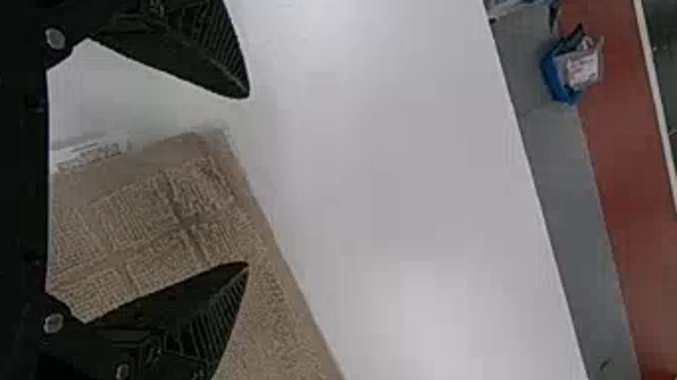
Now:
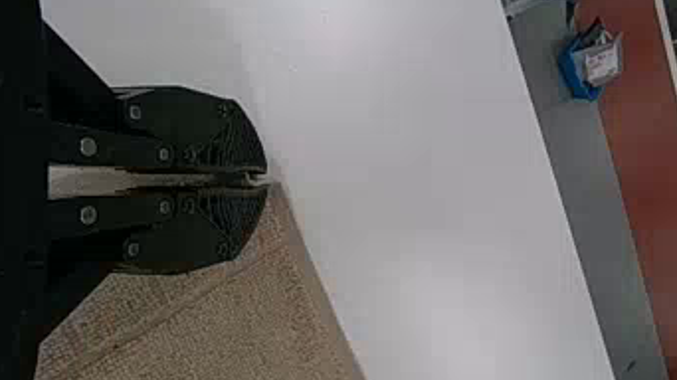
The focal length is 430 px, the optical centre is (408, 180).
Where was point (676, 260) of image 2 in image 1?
[650, 261]
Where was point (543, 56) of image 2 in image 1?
[525, 59]
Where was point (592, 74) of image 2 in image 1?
[573, 78]
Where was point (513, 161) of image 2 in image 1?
[488, 147]
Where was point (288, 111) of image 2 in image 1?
[279, 90]
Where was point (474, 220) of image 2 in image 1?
[450, 200]
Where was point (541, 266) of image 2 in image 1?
[512, 246]
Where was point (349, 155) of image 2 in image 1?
[335, 133]
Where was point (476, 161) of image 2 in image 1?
[453, 145]
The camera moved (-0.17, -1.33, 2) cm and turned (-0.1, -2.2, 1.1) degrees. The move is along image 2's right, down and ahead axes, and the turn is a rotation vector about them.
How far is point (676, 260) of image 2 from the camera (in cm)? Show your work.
In image 1: (650, 261)
Lens distortion: small
With the camera's turn undone = (650, 261) rotated by (0.1, 2.2, -1.1) degrees = (674, 257)
Shift in y = 257 - 260 = -3 px, too small to triangulate
Depth ≈ 227.7 cm
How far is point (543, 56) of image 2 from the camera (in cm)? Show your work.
In image 1: (525, 59)
Lens distortion: small
With the camera's turn undone = (525, 59) rotated by (0.1, 2.2, -1.1) degrees = (541, 54)
Shift in x = 541 - 543 = -2 px, too small to triangulate
Depth ≈ 167.7 cm
